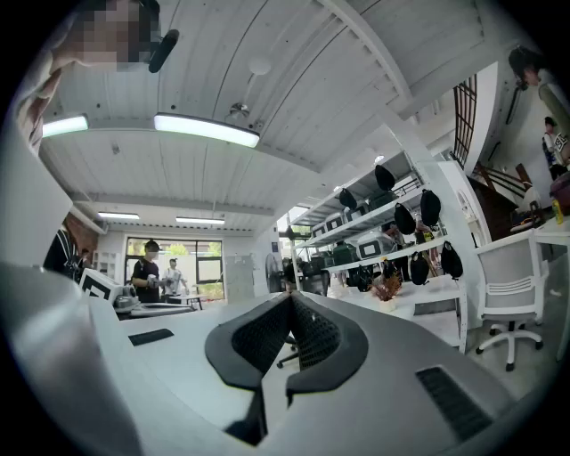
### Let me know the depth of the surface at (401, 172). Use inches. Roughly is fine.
49 in

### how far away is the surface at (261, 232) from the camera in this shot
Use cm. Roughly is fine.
478 cm

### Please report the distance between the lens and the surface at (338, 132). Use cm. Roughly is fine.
178 cm

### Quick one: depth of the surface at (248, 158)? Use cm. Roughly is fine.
203 cm

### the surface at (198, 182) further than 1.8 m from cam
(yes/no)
yes

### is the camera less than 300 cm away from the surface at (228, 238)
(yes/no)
no

